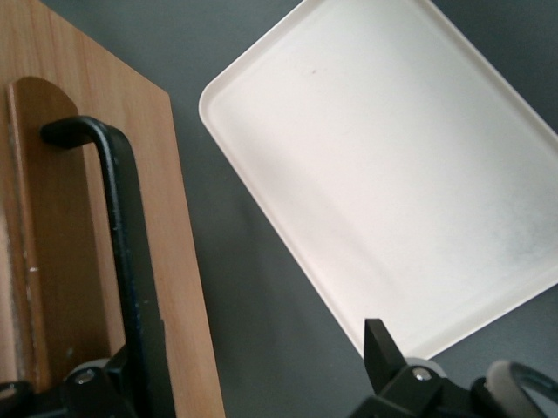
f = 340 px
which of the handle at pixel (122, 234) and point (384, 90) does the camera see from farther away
Point (384, 90).
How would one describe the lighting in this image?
Rather dim and uneven.
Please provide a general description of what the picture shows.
The picture shows a white tray on a dark grey surface beside a wooden panel with a black handle, with parts of a black gripper visible at the bottom edge.
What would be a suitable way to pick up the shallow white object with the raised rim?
Grip it by its raised rim.
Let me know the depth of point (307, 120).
Around 14.7 in.
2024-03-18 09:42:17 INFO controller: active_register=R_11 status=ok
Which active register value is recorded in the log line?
The recorded active register value is R_11.
